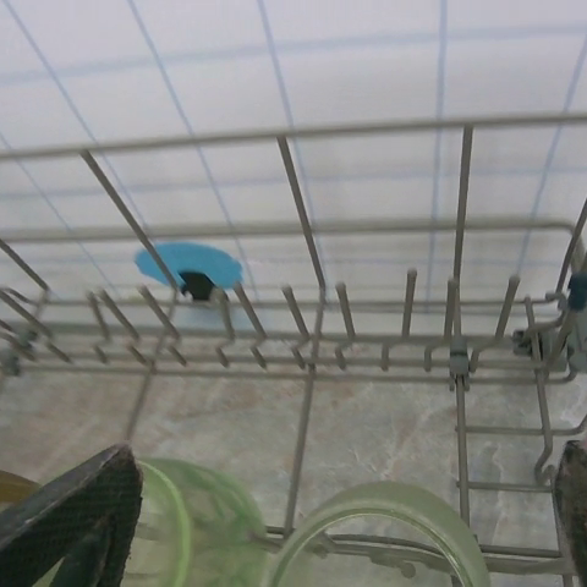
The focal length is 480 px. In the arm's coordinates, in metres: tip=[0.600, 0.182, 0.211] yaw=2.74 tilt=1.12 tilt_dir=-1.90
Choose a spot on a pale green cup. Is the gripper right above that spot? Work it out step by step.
Pale green cup: at (382, 530)
Going straight down, the gripper lands at: (369, 519)
Offset right in the picture ≈ -0.008 m (as if seen from straight overhead; perspective puts the point's pixel right of the landing spot)
Offset up in the picture ≈ 0.028 m (as if seen from straight overhead; perspective puts the point's pixel below the landing spot)
Picture right, in the arm's axes = (cos(yaw), sin(yaw)) = (cos(2.74), sin(2.74)) = (-0.920, 0.391)
Picture up, in the arm's axes = (-sin(yaw), cos(yaw)) = (-0.391, -0.920)
Move = offset right · picture right + offset up · picture up = -0.008 · (-0.920, 0.391) + 0.028 · (-0.391, -0.920) = (-0.004, -0.029) m
Target = tip + move = (0.600, 0.182) + (-0.004, -0.029) = (0.596, 0.153) m
Distance to move = √((-0.004)² + (-0.029)²) = 0.029 m
Lined up (within 0.02 m)? 0.029 ≥ 0.02, so no
